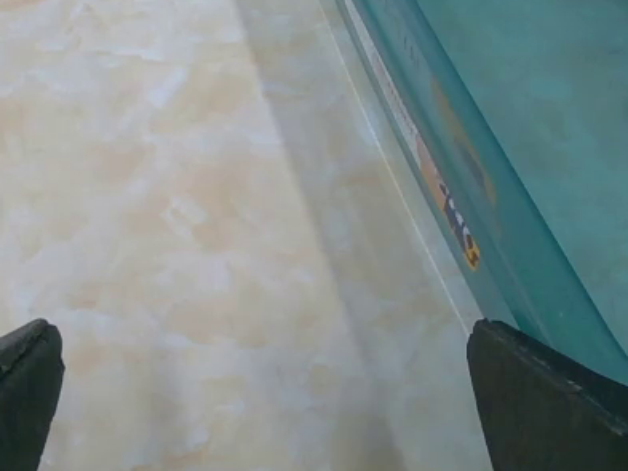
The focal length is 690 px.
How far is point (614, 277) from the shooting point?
0.236 m

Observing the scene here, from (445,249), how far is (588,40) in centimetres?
12.7

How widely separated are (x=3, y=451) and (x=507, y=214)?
0.104m

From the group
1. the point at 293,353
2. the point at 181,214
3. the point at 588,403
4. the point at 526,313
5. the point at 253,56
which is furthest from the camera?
the point at 253,56

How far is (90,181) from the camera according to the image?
0.250 m

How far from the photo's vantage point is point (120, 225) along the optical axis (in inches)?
9.47

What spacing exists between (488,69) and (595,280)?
0.100 metres

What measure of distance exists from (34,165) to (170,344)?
92 mm

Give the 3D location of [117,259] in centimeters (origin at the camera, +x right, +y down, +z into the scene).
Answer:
(-6.7, 0.8, 23.3)

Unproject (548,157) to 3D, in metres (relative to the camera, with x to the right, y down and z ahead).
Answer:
(0.088, -0.029, 0.262)

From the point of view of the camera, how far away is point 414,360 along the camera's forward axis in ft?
0.715

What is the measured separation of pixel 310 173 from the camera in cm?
25.5

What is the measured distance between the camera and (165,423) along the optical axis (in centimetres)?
20.4

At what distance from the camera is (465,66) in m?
0.286

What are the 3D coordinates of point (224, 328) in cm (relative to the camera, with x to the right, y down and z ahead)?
(-2.9, 3.0, 22.1)

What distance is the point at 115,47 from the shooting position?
0.287 metres

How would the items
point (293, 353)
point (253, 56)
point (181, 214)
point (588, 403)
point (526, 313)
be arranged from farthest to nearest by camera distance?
point (253, 56) → point (181, 214) → point (293, 353) → point (526, 313) → point (588, 403)

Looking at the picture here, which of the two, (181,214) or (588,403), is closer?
(588,403)

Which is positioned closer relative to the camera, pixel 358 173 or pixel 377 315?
pixel 377 315

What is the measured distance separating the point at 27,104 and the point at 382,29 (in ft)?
0.518

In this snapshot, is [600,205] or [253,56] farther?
[253,56]

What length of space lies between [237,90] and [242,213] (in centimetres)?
5.9

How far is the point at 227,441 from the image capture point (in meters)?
0.202
